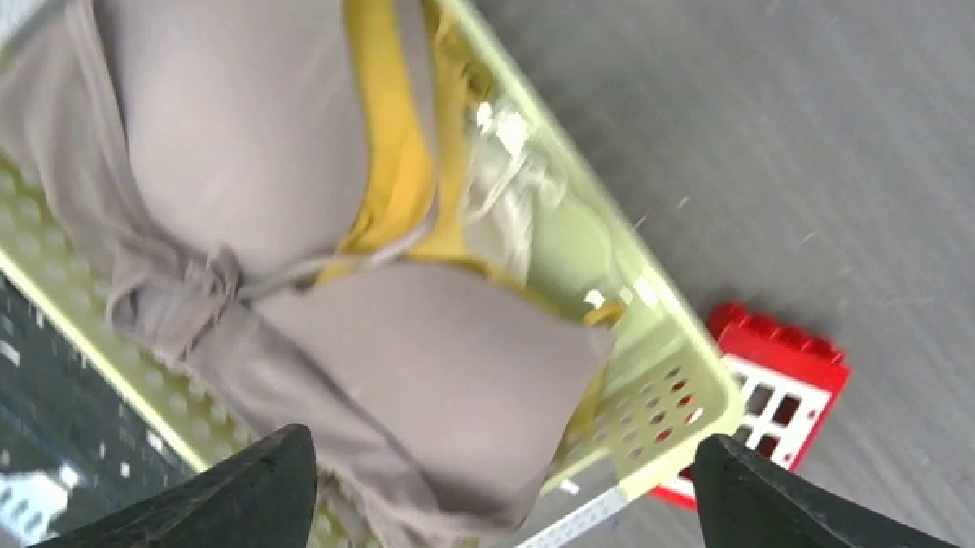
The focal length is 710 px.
Left of the end effector or right of it, where's the basket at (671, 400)?
Options: left | right
right
